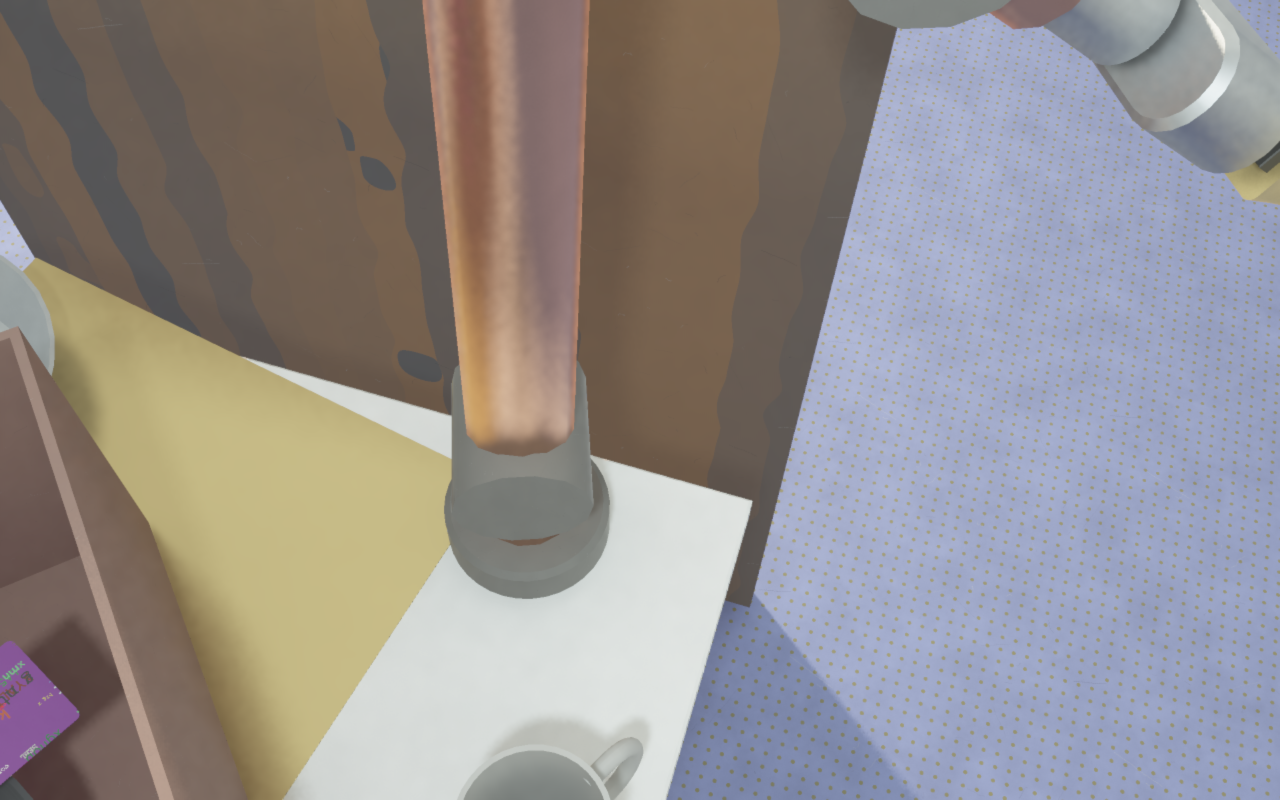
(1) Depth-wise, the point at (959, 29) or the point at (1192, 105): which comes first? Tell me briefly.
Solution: The point at (1192, 105).
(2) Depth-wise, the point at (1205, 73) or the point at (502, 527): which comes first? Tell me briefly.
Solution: The point at (1205, 73).
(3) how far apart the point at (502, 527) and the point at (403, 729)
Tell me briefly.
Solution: Roughly 5.5 inches in a straight line.
